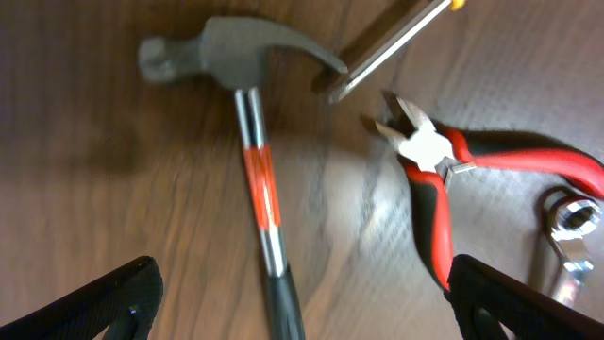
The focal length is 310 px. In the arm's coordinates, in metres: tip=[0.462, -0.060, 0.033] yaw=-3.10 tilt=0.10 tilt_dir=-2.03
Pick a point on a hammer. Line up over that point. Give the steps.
Hammer: pixel (225, 53)
Where the gripper would land: (294, 214)
Offset right in the image ≈ -0.023 m
Offset up in the image ≈ 0.066 m
Image right, in the arm's axes = (cos(yaw), sin(yaw)) = (cos(-3.10), sin(-3.10)) = (-0.999, -0.042)
Image up, in the arm's axes = (-sin(yaw), cos(yaw)) = (0.042, -0.999)
Move = offset right * image right + offset up * image up = -0.023 * (-0.999, -0.042) + 0.066 * (0.042, -0.999) = (0.026, -0.065) m
New position = tip + move = (0.462, -0.060) + (0.026, -0.065) = (0.488, -0.125) m
Length of the move = sqrt(0.026^2 + (-0.065)^2) = 0.070 m
Already lined up (within 0.02 m)? 0.070 >= 0.02, so no
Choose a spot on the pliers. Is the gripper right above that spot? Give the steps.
Pliers: pixel (521, 151)
Where the gripper would land: (294, 214)
Offset right in the image ≈ 0.094 m
Offset up in the image ≈ 0.030 m
Image right, in the arm's axes = (cos(yaw), sin(yaw)) = (cos(-3.10), sin(-3.10)) = (-0.999, -0.042)
Image up, in the arm's axes = (-sin(yaw), cos(yaw)) = (0.042, -0.999)
Move = offset right * image right + offset up * image up = 0.094 * (-0.999, -0.042) + 0.030 * (0.042, -0.999) = (-0.093, -0.034) m
New position = tip + move = (0.462, -0.060) + (-0.093, -0.034) = (0.369, -0.094) m
Length of the move = sqrt((-0.093)^2 + (-0.034)^2) = 0.099 m
Lined up (within 0.02 m)? 0.099 >= 0.02, so no
